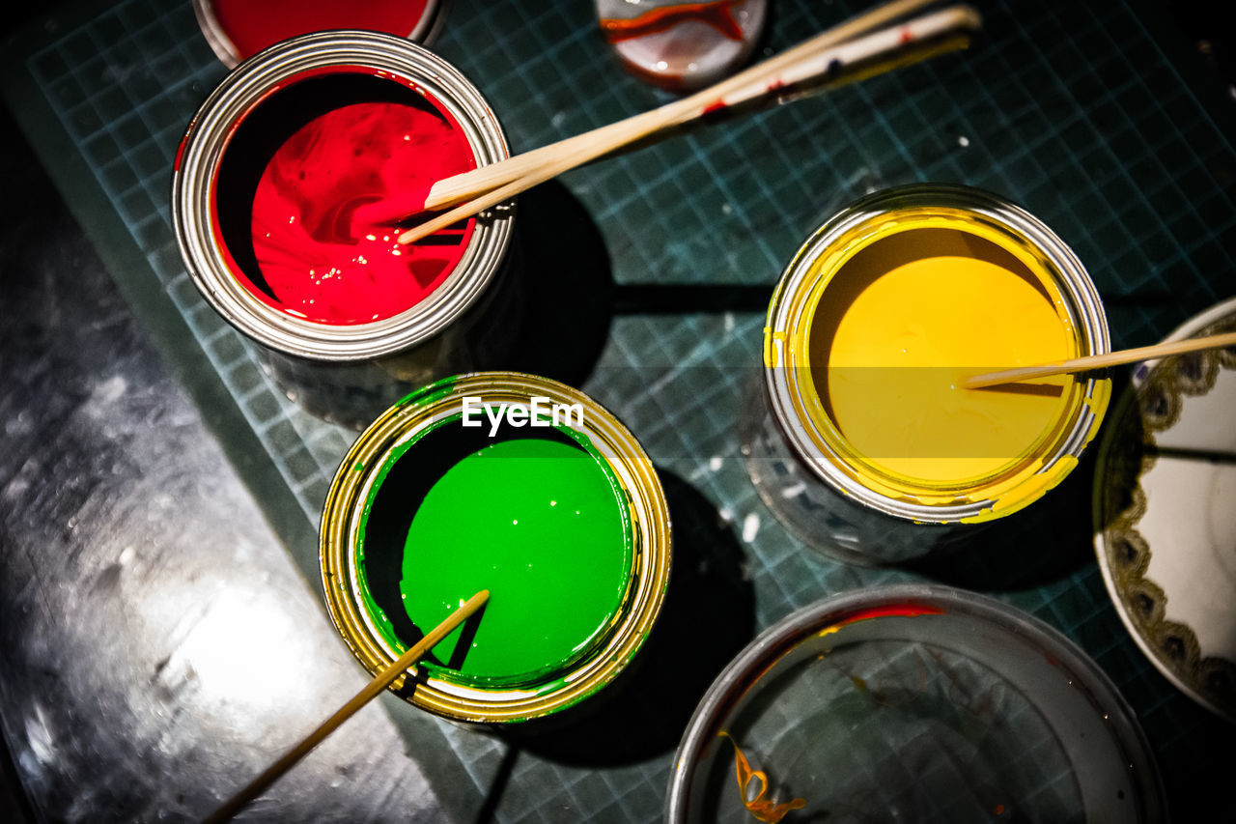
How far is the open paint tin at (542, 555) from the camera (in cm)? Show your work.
Endpoints: (317, 548), (672, 548)
Actual span ≈ 10.2 cm
Span in the image = 672 − 317 = 355 px
Focal length ≈ 1840 px
Distance from the camera = focal length × actual span ÷ span in the image = 1840 × 10.2 ÷ 355 = 52.9 cm
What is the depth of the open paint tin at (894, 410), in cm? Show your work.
Endpoints: (924, 184), (924, 556)
Actual span ≈ 10.8 cm
Span in the image = 556 − 184 = 372 px
Distance from the camera = focal length × actual span ÷ span in the image = 1840 × 10.8 ÷ 372 = 53.4 cm
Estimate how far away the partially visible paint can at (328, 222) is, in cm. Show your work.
Endpoints: (356, 32), (356, 431)
Actual span ≈ 11.3 cm
Span in the image = 431 − 32 = 399 px
Distance from the camera = focal length × actual span ÷ span in the image = 1840 × 11.3 ÷ 399 = 52.1 cm
